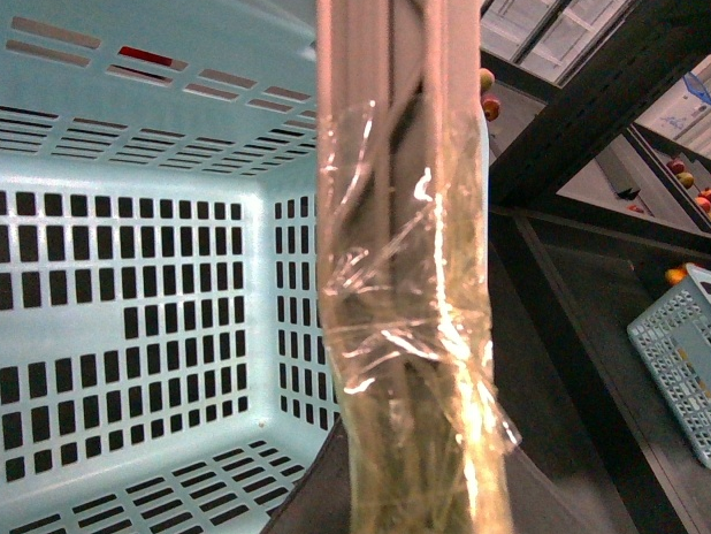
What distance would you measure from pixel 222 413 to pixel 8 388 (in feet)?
0.45

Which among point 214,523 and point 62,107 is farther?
point 214,523

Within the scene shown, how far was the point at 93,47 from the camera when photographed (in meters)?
0.16

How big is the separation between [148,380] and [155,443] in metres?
0.04

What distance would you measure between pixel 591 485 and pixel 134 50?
2.859ft

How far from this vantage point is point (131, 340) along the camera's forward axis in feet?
1.04

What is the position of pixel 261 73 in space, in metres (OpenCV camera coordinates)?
(-0.038, -0.080, 0.190)

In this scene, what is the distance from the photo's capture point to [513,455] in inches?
2.87

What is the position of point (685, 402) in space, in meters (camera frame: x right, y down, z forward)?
(0.751, 0.308, 1.022)

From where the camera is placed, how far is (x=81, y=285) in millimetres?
296

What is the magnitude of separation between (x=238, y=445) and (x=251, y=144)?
22.0cm

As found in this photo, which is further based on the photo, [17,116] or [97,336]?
[97,336]

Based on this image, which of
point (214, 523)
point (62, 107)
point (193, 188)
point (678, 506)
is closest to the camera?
point (62, 107)

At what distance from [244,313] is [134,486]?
0.14 metres

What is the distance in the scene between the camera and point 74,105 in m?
0.20

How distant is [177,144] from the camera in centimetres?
26.8

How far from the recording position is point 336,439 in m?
0.08

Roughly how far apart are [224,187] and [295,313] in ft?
0.36

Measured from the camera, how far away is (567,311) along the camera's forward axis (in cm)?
91.4

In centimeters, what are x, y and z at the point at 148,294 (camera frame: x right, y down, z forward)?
(-14.6, 1.9, 32.6)

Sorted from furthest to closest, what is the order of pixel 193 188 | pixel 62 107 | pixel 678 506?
pixel 678 506 → pixel 193 188 → pixel 62 107

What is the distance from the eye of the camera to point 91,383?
0.982ft

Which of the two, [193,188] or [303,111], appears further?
[193,188]
